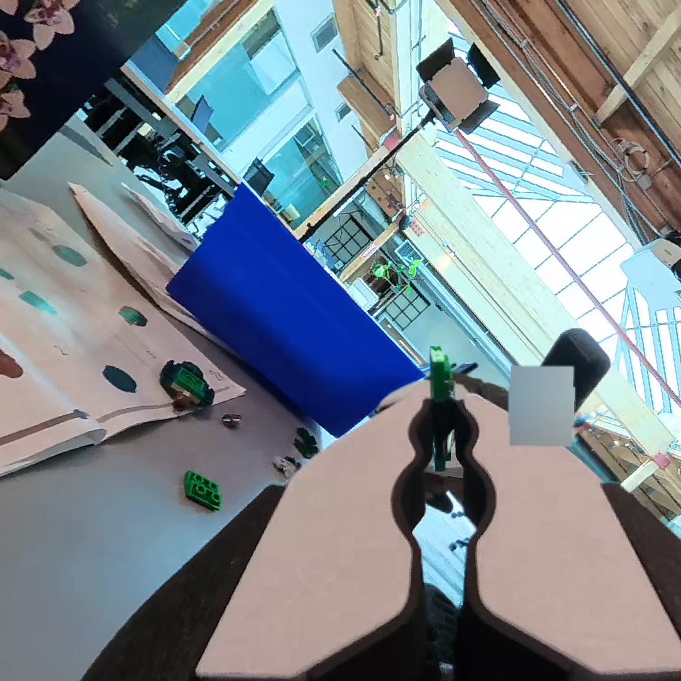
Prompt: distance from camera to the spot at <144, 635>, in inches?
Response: 2.7 inches

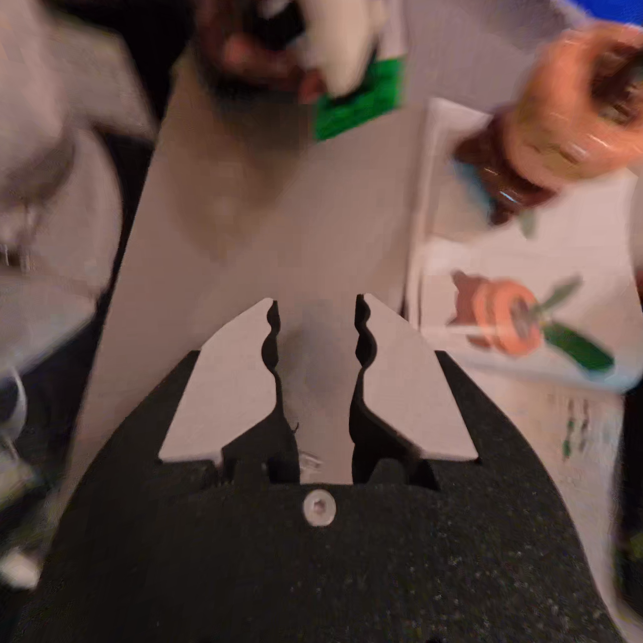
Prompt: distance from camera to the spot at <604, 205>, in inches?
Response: 8.6 inches

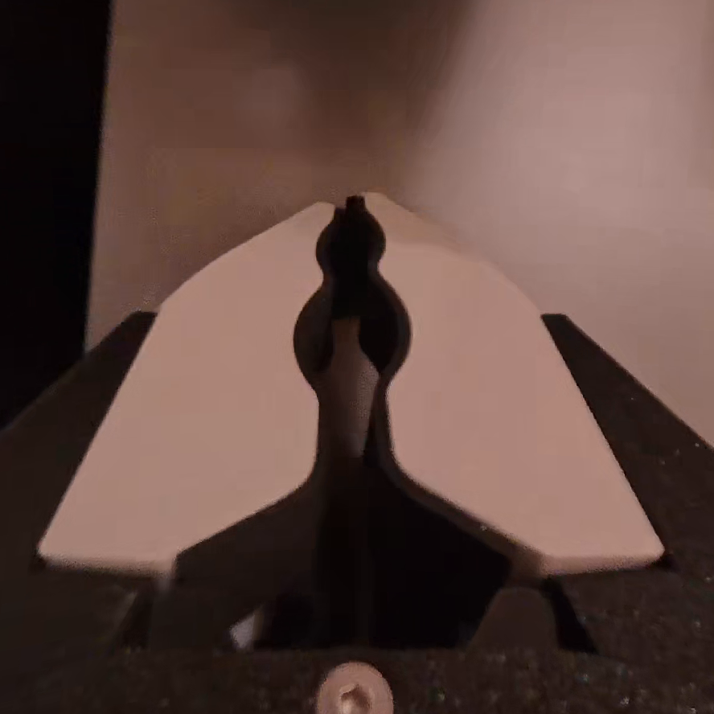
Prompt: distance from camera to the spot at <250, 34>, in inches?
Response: 5.7 inches

